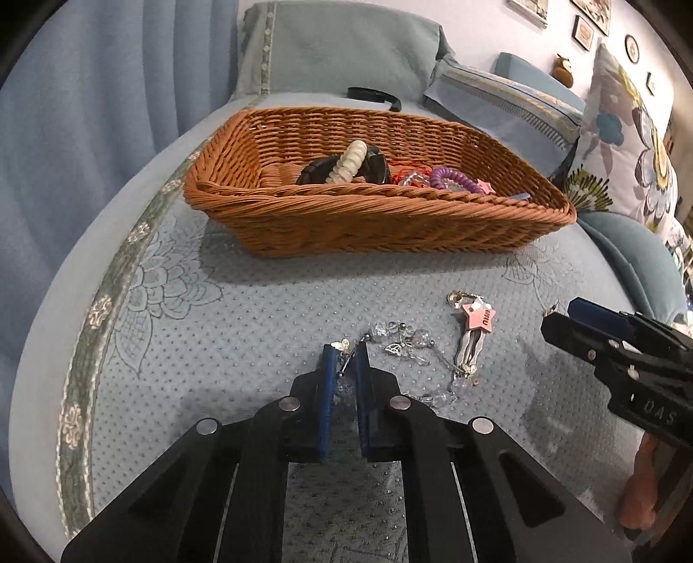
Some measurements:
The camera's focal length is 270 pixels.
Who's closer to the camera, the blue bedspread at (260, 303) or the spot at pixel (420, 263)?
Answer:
the blue bedspread at (260, 303)
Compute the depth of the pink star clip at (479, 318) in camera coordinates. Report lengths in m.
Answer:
0.141 m
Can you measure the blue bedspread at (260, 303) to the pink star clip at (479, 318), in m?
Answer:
0.127 m
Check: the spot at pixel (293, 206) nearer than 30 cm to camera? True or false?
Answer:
true
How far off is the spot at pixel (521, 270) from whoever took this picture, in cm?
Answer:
19.2 cm
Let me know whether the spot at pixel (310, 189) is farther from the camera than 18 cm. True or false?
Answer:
false
